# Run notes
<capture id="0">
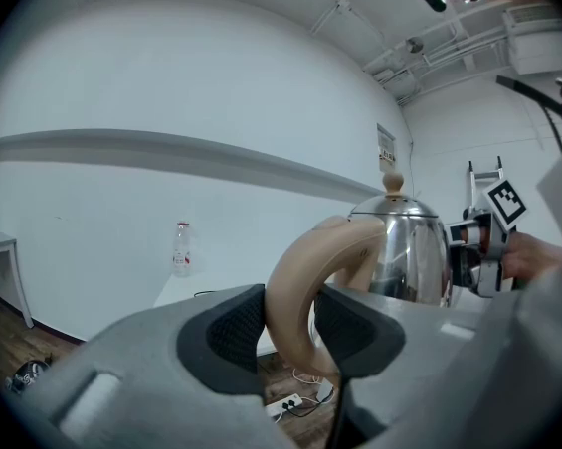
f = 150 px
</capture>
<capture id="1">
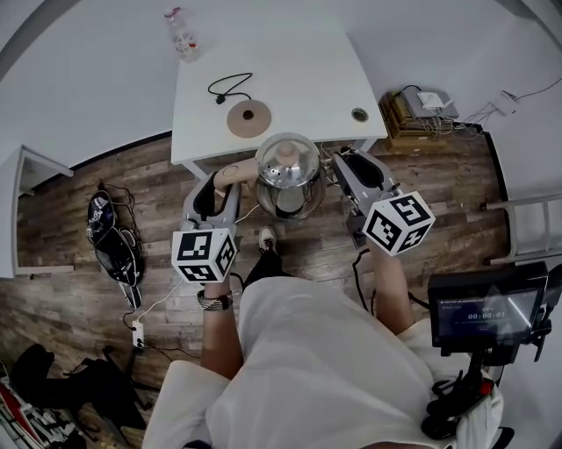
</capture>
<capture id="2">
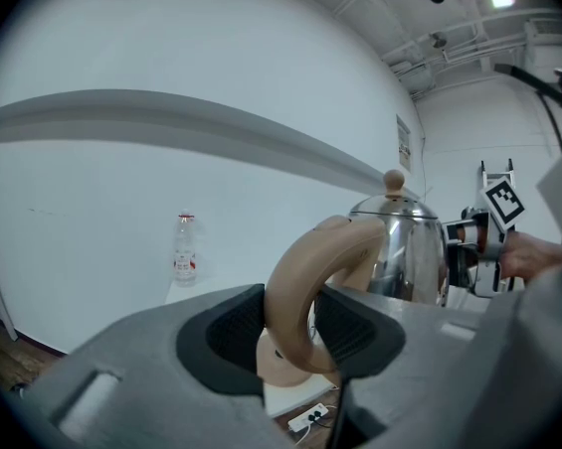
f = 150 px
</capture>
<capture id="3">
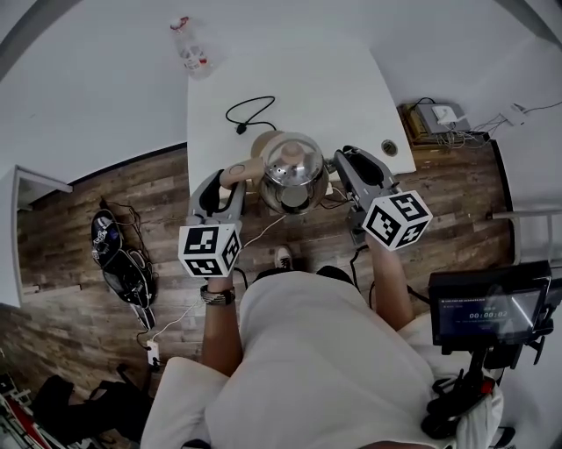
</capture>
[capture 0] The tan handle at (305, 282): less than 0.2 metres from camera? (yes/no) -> yes
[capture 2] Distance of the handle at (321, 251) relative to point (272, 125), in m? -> 0.645 metres
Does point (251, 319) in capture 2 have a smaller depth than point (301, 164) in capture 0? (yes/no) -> yes
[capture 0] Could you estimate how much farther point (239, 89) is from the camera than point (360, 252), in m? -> 0.552 metres
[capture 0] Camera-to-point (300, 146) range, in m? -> 0.835 metres
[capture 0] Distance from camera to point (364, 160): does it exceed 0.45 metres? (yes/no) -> yes
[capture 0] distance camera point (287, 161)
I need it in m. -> 0.842 metres
